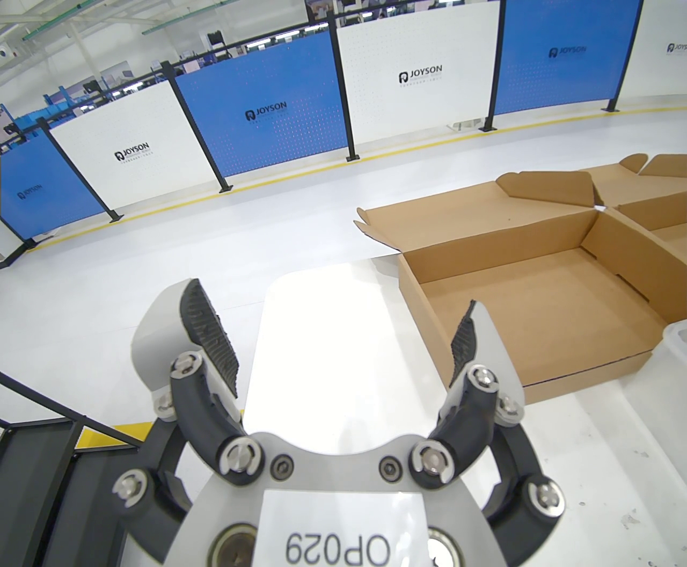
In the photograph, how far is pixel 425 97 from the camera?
239.5cm

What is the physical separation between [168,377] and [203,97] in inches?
112.08

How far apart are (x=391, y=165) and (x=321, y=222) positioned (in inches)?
39.94

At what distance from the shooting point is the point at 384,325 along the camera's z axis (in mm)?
357

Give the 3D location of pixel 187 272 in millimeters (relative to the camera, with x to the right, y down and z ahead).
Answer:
(-1004, -110, 1746)

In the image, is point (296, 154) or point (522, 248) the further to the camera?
point (296, 154)

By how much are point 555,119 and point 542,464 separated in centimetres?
368.7

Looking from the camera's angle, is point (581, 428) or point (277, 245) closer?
point (581, 428)

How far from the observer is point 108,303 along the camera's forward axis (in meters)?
1.675

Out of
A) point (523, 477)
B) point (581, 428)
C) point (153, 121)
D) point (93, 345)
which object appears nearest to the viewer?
point (523, 477)

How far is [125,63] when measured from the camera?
3.283 m

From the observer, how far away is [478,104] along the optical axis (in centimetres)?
247.2

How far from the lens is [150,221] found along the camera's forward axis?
2.409 meters

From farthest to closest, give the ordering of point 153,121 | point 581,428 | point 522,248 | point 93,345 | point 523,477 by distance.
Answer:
point 153,121 > point 93,345 > point 522,248 > point 581,428 > point 523,477

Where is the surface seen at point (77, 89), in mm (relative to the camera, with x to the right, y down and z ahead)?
(-3410, -2642, 3035)

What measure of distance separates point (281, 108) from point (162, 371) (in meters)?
2.799

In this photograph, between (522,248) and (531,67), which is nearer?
(522,248)

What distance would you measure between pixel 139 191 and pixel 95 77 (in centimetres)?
230.9

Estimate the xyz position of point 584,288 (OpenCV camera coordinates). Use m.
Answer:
(0.352, -0.001, 0.339)

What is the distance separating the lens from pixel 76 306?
5.602ft

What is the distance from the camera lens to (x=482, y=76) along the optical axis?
229.2cm

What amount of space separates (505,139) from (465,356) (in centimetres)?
310.3

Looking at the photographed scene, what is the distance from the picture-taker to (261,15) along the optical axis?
3.266 m
